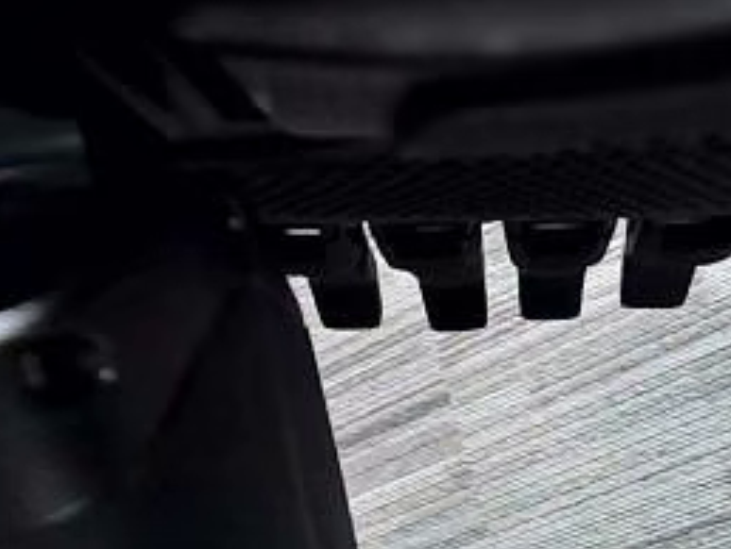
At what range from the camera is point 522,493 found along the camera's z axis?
612mm

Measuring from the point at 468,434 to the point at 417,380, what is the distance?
6.8cm

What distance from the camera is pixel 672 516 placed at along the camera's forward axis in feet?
1.801

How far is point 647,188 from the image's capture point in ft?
0.222

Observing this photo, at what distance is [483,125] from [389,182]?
11mm

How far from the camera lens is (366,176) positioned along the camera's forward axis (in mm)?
66

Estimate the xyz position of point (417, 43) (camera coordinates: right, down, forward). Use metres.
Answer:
(0.003, -0.013, 0.052)

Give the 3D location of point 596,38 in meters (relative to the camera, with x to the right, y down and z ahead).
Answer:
(0.013, -0.013, 0.051)

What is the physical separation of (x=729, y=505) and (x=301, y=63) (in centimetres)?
56.3

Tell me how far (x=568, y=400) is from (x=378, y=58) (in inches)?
23.53

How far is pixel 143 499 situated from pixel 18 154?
24 millimetres

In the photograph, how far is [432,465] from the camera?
0.660m

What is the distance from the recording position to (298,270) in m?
0.100

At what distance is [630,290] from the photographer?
4.82 inches

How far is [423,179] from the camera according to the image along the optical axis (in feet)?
0.219

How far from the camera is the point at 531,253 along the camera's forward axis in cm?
11.3

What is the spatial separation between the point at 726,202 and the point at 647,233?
3.1 cm

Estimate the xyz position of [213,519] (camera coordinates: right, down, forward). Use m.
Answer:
(-0.009, 0.014, 0.050)
